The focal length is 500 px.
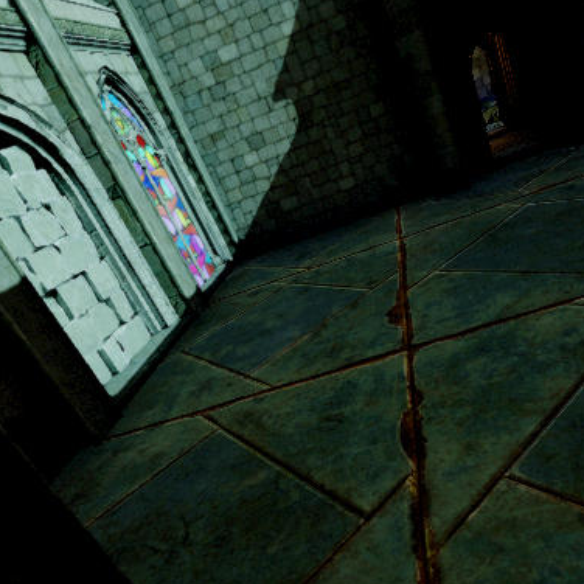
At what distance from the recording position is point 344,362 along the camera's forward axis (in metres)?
5.45

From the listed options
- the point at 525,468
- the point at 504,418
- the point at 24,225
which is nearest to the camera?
the point at 525,468

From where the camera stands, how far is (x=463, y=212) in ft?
28.4

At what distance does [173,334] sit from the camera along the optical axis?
28.3 feet

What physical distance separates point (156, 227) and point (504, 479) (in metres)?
7.37

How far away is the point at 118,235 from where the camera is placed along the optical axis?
8680 mm

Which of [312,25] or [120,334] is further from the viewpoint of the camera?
[312,25]

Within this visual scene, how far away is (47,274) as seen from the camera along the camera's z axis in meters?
7.43

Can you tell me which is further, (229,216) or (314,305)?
(229,216)

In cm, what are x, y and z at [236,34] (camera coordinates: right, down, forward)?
(-103, -523, 1081)

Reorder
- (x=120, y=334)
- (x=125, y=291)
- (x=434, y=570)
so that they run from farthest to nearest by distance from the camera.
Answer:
(x=125, y=291) > (x=120, y=334) > (x=434, y=570)

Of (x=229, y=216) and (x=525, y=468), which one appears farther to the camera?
(x=229, y=216)

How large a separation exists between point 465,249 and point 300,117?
559 centimetres

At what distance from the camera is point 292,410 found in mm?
4989

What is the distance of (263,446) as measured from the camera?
15.2 feet

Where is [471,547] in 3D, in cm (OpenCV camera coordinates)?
(105, 150, 271)

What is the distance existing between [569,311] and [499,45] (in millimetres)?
10775

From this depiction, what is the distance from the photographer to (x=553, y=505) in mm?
2692

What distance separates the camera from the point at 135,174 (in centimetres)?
898

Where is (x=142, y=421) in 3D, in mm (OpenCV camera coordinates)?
(-1757, 1588, 6284)

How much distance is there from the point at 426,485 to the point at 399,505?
0.76ft

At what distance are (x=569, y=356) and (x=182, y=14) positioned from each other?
34.1ft

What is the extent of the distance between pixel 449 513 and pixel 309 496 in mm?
1146
